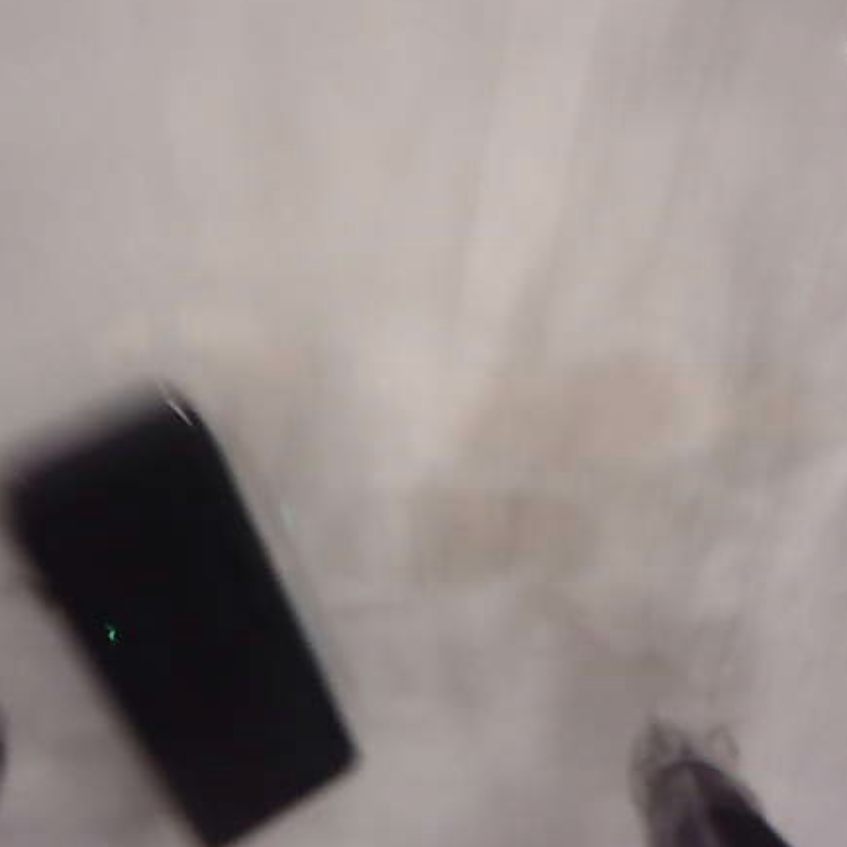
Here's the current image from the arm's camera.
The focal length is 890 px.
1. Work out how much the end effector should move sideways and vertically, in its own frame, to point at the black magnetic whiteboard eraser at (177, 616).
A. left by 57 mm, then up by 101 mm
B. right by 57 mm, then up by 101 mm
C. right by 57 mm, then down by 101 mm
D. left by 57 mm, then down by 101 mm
D
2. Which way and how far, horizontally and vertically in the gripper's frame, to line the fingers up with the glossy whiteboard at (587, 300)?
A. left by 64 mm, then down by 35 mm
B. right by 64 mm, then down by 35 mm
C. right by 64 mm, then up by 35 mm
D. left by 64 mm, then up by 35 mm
B
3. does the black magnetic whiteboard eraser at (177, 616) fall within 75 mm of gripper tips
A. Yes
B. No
B
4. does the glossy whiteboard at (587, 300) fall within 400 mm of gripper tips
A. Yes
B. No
A
